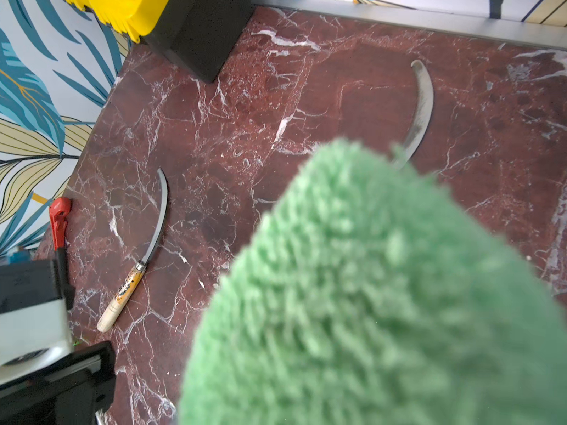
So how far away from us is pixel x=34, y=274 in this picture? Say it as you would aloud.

eleven centimetres

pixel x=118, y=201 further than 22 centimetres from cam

yes

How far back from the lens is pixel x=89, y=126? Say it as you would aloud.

fifty-seven centimetres

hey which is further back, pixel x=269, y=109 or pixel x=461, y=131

pixel x=269, y=109

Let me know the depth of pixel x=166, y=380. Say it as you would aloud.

thirty-five centimetres

